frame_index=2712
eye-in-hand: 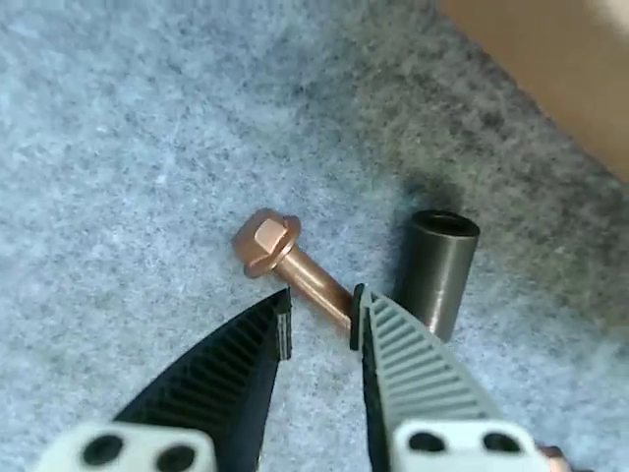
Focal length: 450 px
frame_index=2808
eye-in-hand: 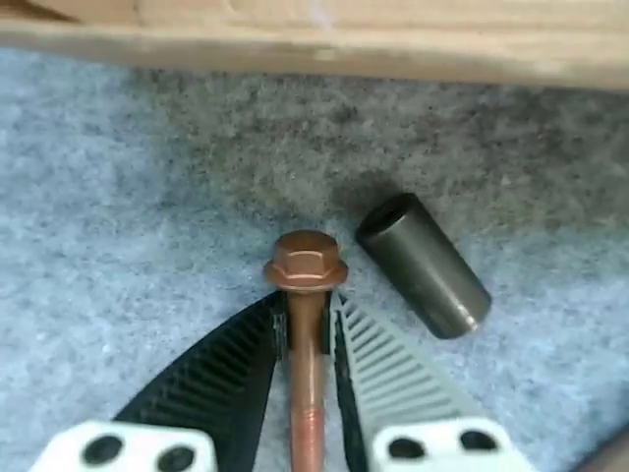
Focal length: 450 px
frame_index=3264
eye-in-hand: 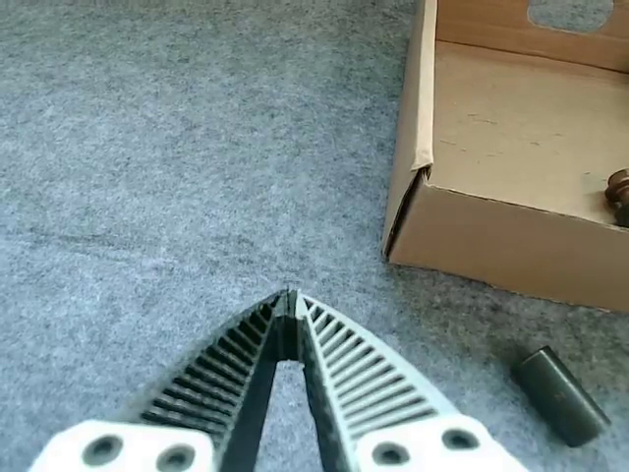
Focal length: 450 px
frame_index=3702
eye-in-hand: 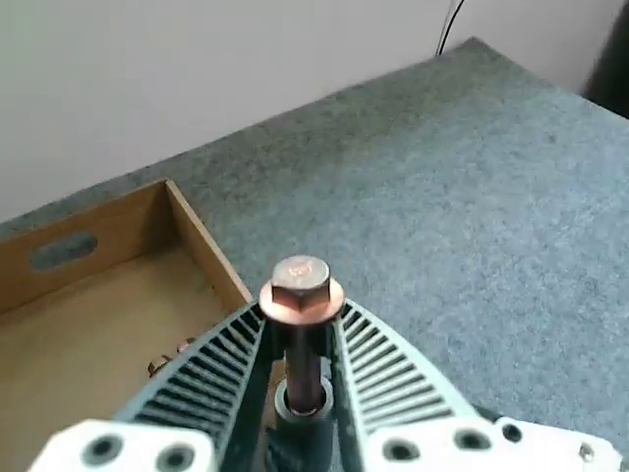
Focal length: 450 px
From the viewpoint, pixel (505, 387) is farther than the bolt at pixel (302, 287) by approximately 0.192 m.
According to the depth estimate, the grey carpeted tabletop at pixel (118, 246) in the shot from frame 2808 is 0.109 m from the camera.
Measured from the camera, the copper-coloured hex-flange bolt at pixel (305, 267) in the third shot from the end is 0.100 m away.
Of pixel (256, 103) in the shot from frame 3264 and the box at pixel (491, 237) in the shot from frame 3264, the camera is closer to the box at pixel (491, 237) in the shot from frame 3264.
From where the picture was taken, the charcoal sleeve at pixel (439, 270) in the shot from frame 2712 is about 0.110 m away.
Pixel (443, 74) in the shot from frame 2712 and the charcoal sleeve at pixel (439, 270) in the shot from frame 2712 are 0.047 m apart.
